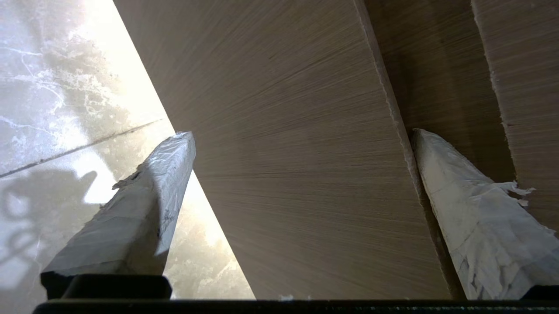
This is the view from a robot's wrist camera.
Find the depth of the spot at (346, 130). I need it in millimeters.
126
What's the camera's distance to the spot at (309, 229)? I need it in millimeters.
182
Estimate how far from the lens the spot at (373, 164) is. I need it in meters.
0.122
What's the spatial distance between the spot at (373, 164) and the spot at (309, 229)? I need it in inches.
3.0
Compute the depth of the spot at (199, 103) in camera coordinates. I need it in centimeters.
22.8
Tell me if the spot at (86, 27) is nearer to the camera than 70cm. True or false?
true
